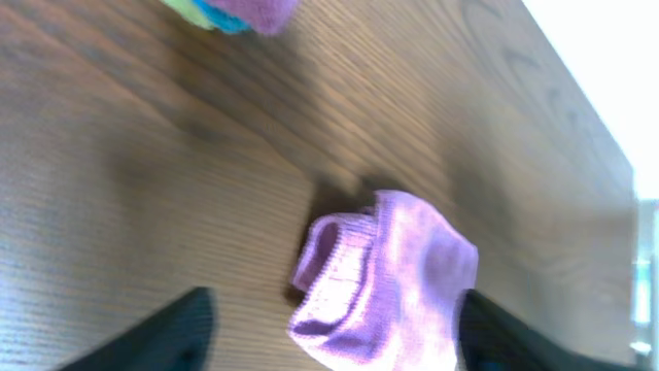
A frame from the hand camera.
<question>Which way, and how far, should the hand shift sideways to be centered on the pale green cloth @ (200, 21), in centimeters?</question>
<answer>7.1 cm left or so.</answer>
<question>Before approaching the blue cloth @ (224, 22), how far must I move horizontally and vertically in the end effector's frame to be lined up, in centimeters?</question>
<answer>The gripper should go 5.6 cm left and 7.3 cm up.</answer>
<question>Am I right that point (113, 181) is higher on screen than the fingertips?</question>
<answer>Yes.</answer>
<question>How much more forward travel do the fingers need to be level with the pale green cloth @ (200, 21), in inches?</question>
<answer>Close to 5.2 in.</answer>
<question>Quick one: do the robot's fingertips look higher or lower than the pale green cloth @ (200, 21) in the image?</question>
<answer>The robot's fingertips are lower in the image.</answer>
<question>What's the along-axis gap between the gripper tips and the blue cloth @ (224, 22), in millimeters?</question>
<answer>I'd say 124 mm.</answer>
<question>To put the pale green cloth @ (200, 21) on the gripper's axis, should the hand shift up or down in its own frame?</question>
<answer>The gripper should go up.</answer>
